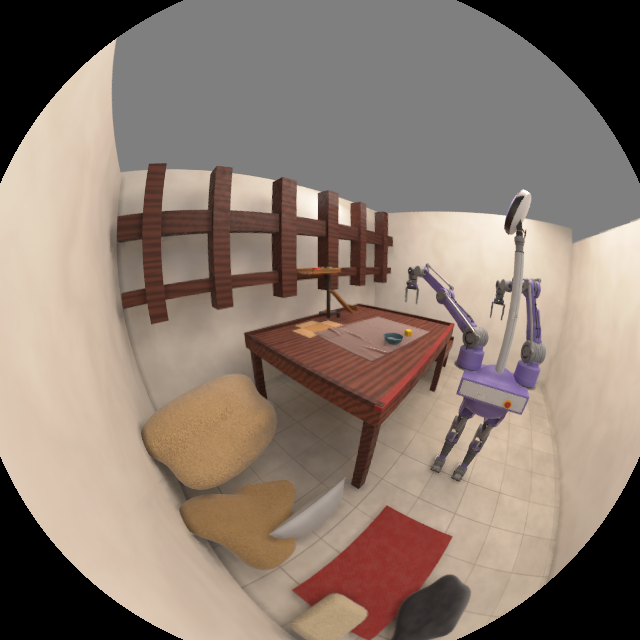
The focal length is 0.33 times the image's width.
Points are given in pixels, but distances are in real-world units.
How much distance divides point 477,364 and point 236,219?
180.4 cm

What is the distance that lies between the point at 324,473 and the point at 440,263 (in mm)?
2951

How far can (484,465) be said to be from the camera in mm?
995

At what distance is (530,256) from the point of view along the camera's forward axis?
5.364ft

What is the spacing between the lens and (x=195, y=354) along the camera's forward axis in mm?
1651

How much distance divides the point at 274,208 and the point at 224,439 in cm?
177.2

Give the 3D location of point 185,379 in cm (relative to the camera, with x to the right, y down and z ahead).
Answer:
(-124.0, 54.9, 160.5)

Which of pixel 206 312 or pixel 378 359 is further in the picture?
pixel 206 312

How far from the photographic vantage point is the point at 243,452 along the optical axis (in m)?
0.95

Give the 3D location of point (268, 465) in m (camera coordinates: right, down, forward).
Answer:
(-0.377, 1.066, 1.248)

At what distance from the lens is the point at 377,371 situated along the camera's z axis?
1.12 metres

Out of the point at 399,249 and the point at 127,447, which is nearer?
the point at 127,447

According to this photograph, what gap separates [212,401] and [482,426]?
1642 mm

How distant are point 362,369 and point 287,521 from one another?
0.90 metres

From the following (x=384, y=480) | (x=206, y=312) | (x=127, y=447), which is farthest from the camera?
(x=206, y=312)

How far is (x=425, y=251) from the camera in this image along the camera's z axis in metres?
2.77

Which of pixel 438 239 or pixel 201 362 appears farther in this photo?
pixel 438 239

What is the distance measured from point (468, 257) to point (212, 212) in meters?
3.03

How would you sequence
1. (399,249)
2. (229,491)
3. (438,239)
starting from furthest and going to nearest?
(399,249), (438,239), (229,491)

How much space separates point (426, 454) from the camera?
126.7 centimetres

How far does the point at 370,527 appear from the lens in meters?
0.75

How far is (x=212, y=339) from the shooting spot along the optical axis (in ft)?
5.75

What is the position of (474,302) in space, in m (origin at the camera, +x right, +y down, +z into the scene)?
(2.171, -0.246, 2.385)
